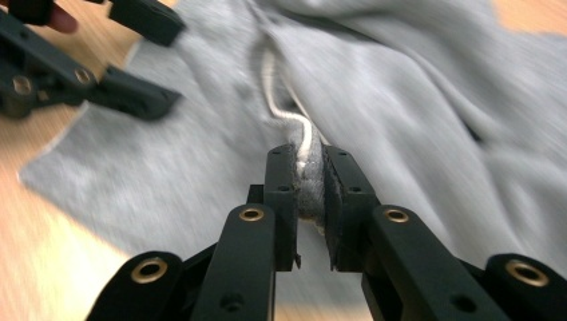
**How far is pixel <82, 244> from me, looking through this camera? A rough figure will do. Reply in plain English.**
About 0.13 metres.

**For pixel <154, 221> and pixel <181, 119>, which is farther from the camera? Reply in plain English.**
Pixel <181, 119> is more distant.

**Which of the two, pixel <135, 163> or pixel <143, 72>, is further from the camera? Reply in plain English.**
It would be pixel <143, 72>.

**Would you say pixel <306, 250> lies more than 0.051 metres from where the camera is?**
Yep

